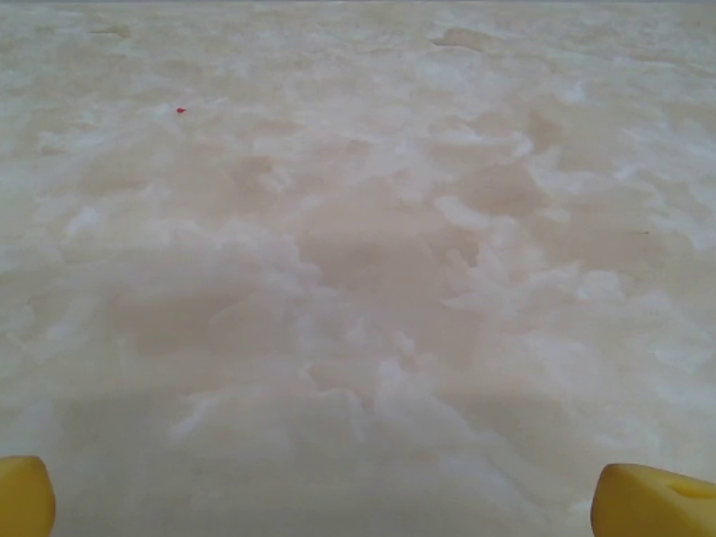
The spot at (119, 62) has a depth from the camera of 12 inches.
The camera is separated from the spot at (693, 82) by 13 inches.
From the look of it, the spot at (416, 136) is 11 inches from the camera.
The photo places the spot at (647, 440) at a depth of 7 inches.
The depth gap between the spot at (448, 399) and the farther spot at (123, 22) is 7 inches.
